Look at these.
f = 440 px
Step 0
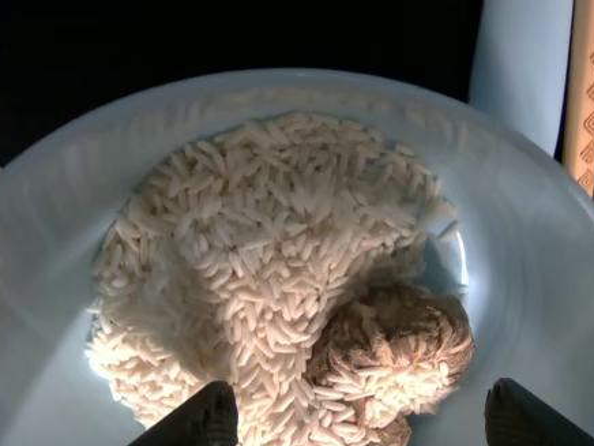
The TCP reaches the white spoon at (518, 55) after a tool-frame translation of 0.033 meters to the right, 0.068 meters up and 0.030 meters forward.
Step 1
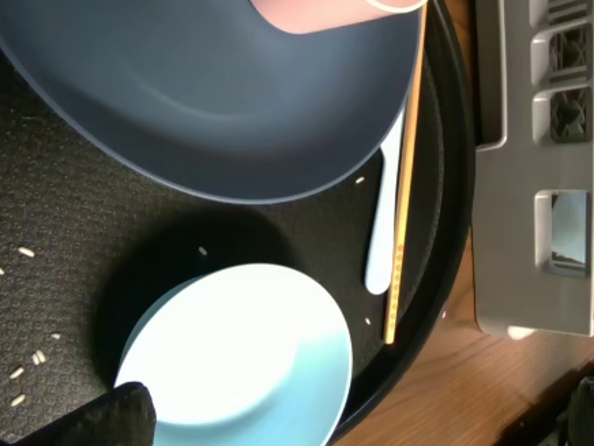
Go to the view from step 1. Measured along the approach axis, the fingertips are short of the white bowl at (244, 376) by 0.123 meters.
